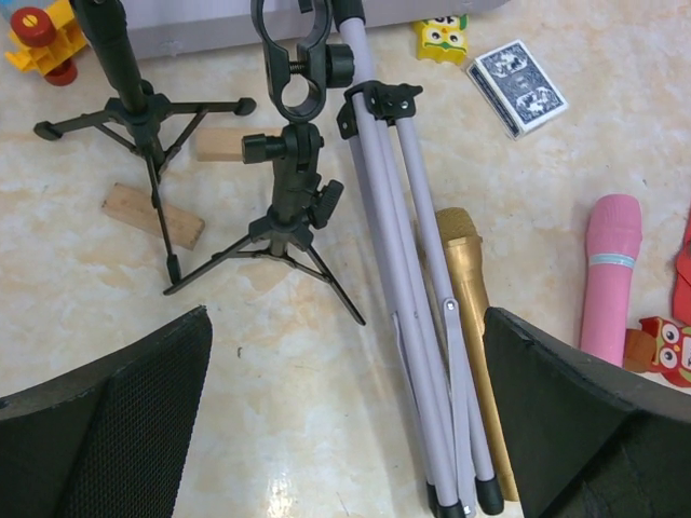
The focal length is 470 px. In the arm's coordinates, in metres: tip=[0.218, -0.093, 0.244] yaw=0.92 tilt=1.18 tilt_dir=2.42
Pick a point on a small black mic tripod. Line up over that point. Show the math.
Small black mic tripod: at (303, 205)
Going straight down, the gripper lands at: (292, 371)
Error right in the picture: about -0.008 m (measured in the arm's xy plane; from this camera angle, the point appears right of the landing spot)
Error up in the picture: about 0.080 m
Picture right, in the arm's axes = (cos(yaw), sin(yaw)) = (cos(0.92), sin(0.92)) = (0.606, 0.796)
Picture up, in the arm's axes = (-sin(yaw), cos(yaw)) = (-0.796, 0.606)
Move = error right * picture right + error up * picture up = -0.008 * (0.606, 0.796) + 0.080 * (-0.796, 0.606) = (-0.069, 0.042) m
Goal = tip + move = (0.218, -0.093) + (-0.069, 0.042) = (0.149, -0.051) m
Length of the move = sqrt((-0.069)^2 + 0.042^2) = 0.081 m
Lined up before moving (within 0.02 m)? 0.081 >= 0.02, so no
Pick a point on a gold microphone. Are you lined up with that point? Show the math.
Gold microphone: at (462, 242)
Going straight down, the gripper lands at: (292, 371)
Error right in the picture: about 0.125 m
Error up in the picture: about 0.098 m
Picture right, in the arm's axes = (cos(yaw), sin(yaw)) = (cos(0.92), sin(0.92)) = (0.606, 0.796)
Picture up, in the arm's axes = (-sin(yaw), cos(yaw)) = (-0.796, 0.606)
Move = error right * picture right + error up * picture up = 0.125 * (0.606, 0.796) + 0.098 * (-0.796, 0.606) = (-0.002, 0.159) m
Goal = tip + move = (0.218, -0.093) + (-0.002, 0.159) = (0.216, 0.066) m
Length of the move = sqrt((-0.002)^2 + 0.159^2) = 0.159 m
Lined up (within 0.02 m)? 0.159 >= 0.02, so no
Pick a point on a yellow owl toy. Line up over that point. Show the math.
Yellow owl toy: at (439, 31)
Going straight down, the gripper lands at: (292, 371)
Error right in the picture: about 0.130 m
Error up in the picture: about 0.329 m
Picture right, in the arm's axes = (cos(yaw), sin(yaw)) = (cos(0.92), sin(0.92)) = (0.606, 0.796)
Picture up, in the arm's axes = (-sin(yaw), cos(yaw)) = (-0.796, 0.606)
Move = error right * picture right + error up * picture up = 0.130 * (0.606, 0.796) + 0.329 * (-0.796, 0.606) = (-0.183, 0.303) m
Goal = tip + move = (0.218, -0.093) + (-0.183, 0.303) = (0.035, 0.210) m
Length of the move = sqrt((-0.183)^2 + 0.303^2) = 0.354 m
Lined up before moving (within 0.02 m)? 0.354 >= 0.02, so no
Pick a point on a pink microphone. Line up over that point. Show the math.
Pink microphone: at (614, 223)
Going straight down, the gripper lands at: (292, 371)
Error right in the picture: about 0.279 m
Error up in the picture: about 0.131 m
Picture right, in the arm's axes = (cos(yaw), sin(yaw)) = (cos(0.92), sin(0.92)) = (0.606, 0.796)
Picture up, in the arm's axes = (-sin(yaw), cos(yaw)) = (-0.796, 0.606)
Move = error right * picture right + error up * picture up = 0.279 * (0.606, 0.796) + 0.131 * (-0.796, 0.606) = (0.065, 0.301) m
Goal = tip + move = (0.218, -0.093) + (0.065, 0.301) = (0.283, 0.208) m
Length of the move = sqrt(0.065^2 + 0.301^2) = 0.308 m
Lined up before moving (within 0.02 m)? 0.308 >= 0.02, so no
